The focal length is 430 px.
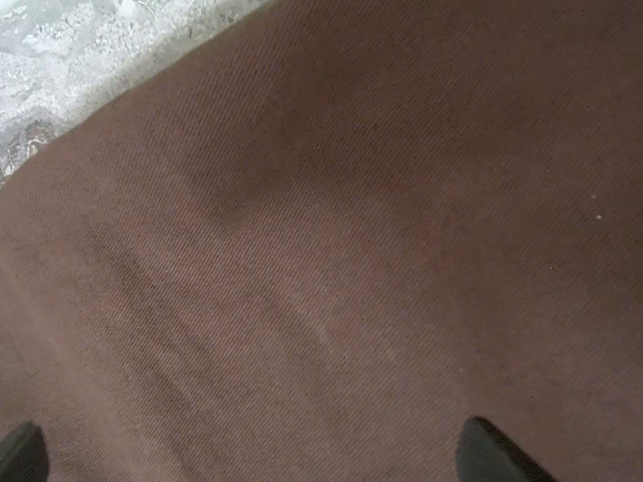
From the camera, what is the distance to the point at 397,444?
0.16 meters

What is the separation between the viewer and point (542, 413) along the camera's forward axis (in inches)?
5.91

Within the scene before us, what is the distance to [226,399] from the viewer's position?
162 mm

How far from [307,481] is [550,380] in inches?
3.39

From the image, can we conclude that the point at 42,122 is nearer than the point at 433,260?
No

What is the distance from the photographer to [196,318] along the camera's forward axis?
0.526 feet

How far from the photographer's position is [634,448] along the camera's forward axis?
14.7cm

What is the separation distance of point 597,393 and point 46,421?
8.67 inches

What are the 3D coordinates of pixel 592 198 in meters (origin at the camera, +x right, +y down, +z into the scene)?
(0.077, -0.013, 0.139)

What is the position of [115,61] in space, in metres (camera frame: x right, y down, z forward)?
(-0.092, -0.075, 0.172)

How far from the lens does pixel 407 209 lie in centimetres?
14.9

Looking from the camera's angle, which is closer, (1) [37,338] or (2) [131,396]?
(2) [131,396]

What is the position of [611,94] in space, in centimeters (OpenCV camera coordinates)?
(8.0, -4.0, 13.4)

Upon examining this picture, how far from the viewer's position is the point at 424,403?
6.17 inches

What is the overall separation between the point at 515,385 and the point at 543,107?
3.19 inches

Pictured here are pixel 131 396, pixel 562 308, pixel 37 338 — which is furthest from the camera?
pixel 37 338

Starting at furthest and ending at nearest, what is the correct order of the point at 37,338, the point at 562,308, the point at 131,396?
the point at 37,338
the point at 131,396
the point at 562,308

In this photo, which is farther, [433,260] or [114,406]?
[114,406]

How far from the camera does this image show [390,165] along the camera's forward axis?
147 millimetres

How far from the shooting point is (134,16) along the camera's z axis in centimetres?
16.7

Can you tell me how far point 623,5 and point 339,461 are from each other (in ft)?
0.52
